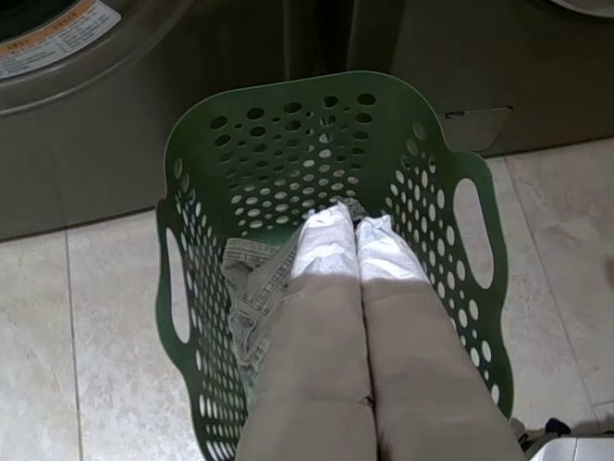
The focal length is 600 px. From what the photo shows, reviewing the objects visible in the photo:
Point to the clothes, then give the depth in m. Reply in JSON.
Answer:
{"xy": [251, 278], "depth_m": 0.763}

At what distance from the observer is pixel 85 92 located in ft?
2.06

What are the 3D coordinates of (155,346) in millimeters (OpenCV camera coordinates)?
(-210, 160, 822)

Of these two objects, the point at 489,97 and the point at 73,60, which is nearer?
the point at 73,60

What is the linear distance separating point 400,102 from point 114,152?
35.0cm

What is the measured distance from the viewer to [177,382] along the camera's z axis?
31.62 inches

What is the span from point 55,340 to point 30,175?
237 mm

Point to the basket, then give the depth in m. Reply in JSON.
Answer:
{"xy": [299, 134], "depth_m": 0.694}

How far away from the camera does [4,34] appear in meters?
0.58

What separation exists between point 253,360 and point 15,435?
13.20 inches

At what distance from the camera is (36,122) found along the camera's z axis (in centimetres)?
64.8

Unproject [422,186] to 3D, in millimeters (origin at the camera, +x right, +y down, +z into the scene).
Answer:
(123, -48, 658)

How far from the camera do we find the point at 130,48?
605mm

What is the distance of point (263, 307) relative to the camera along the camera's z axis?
756mm

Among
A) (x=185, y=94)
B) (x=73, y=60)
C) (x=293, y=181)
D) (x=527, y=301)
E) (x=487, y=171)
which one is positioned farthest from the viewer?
(x=527, y=301)

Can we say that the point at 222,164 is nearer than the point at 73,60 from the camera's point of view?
No

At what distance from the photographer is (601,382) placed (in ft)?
2.69

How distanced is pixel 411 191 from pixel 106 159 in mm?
373

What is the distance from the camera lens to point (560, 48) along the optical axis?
28.09 inches
